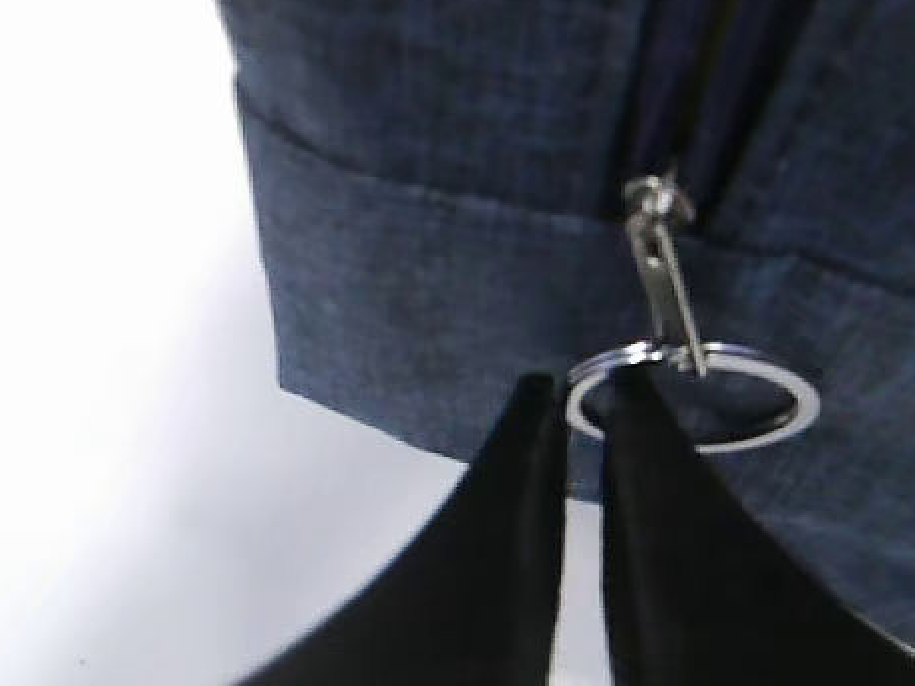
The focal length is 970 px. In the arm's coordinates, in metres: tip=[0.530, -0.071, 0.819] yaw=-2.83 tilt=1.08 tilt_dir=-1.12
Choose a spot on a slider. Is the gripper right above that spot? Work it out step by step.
Slider: pixel (649, 203)
Going straight down, the gripper lands at: (658, 589)
Error right in the image ≈ 0.016 m
Error up in the image ≈ 0.004 m
Image right, in the arm's axes = (cos(yaw), sin(yaw)) = (cos(-2.83), sin(-2.83)) = (-0.952, -0.307)
Image up, in the arm's axes = (-sin(yaw), cos(yaw)) = (0.307, -0.952)
Move = error right × image right + error up × image up = 0.016 × (-0.952, -0.307) + 0.004 × (0.307, -0.952) = (-0.014, -0.009) m
Target = tip + move = (0.530, -0.071) + (-0.014, -0.009) = (0.516, -0.080) m
Distance to move = √((-0.014)² + (-0.009)²) = 0.017 m
Lined up (within 0.02 m)? 0.017 < 0.02, so yes
